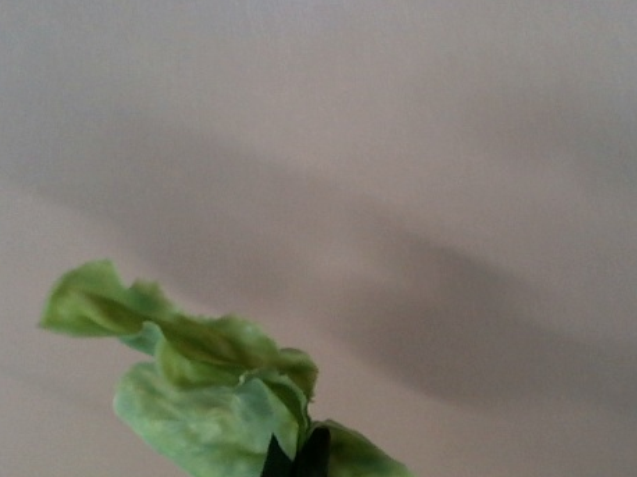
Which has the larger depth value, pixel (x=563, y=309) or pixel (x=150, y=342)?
pixel (x=563, y=309)
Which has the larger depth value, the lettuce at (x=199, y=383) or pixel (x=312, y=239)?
pixel (x=312, y=239)
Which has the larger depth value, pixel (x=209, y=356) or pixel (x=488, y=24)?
pixel (x=488, y=24)
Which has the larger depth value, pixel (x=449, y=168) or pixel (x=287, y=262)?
pixel (x=287, y=262)
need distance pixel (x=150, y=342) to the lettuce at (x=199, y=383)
1.5 centimetres
